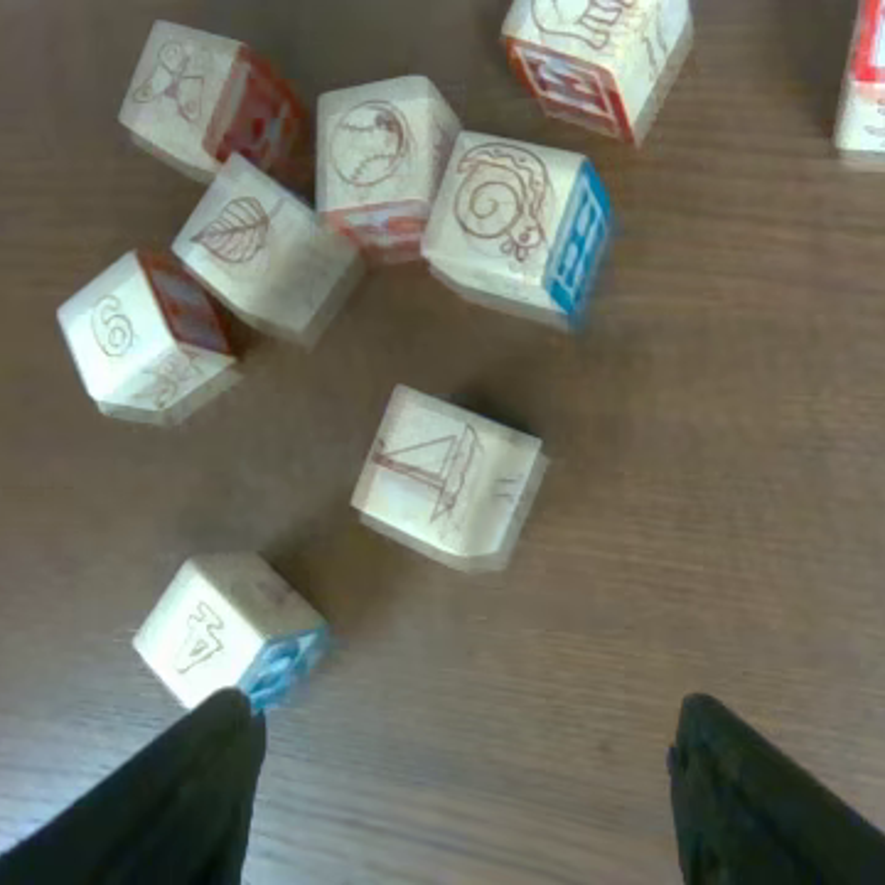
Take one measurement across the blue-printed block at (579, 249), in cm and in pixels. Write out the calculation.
True size ≈ 3.1 cm
Edges: (561, 308), (601, 182)
Size in pixels = √((601 − 561)² + (308 − 182)²) = 132 px
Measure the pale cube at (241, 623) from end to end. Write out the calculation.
True size ≈ 3.8 cm
Edges: (172, 693), (283, 582)
Size in pixels = √((283 − 172)² + (693 − 582)²) = 157 px
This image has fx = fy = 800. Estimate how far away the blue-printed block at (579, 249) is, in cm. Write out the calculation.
Depth = focal length × true size ÷ size in pixels = 800 × 3.1 ÷ 132 = 18.8 cm
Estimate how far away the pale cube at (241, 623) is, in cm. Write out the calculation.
Depth = focal length × true size ÷ size in pixels = 800 × 3.8 ÷ 157 = 19.4 cm
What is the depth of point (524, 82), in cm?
20.0
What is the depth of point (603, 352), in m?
0.199
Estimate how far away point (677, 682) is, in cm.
18.5
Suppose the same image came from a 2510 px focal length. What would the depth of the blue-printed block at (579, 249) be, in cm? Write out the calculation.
Depth = focal length × true size ÷ size in pixels = 2510 × 3.1 ÷ 132 = 58.9 cm
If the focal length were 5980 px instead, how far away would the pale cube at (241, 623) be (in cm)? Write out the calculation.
Depth = focal length × true size ÷ size in pixels = 5980 × 3.8 ÷ 157 = 144.7 cm
